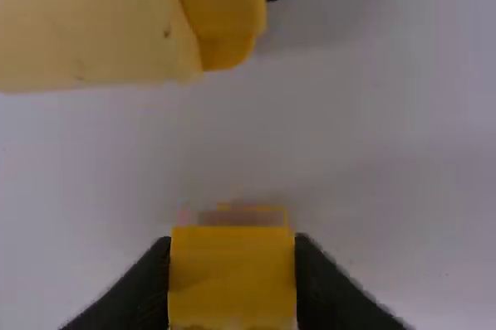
1. whats the distance to the yellow block from the gripper fingers
Give it in cm.
1.6 centimetres
